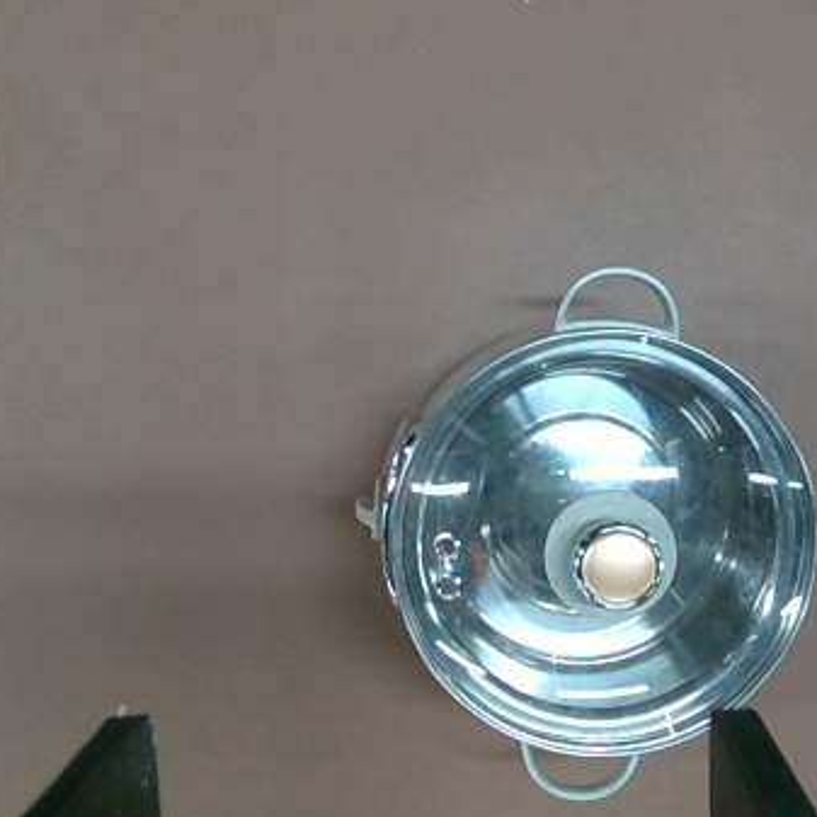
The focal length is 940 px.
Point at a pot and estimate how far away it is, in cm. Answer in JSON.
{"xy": [590, 515], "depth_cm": 49.4}
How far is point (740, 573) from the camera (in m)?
0.571
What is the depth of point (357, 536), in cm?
65.2
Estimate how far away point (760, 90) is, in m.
0.652
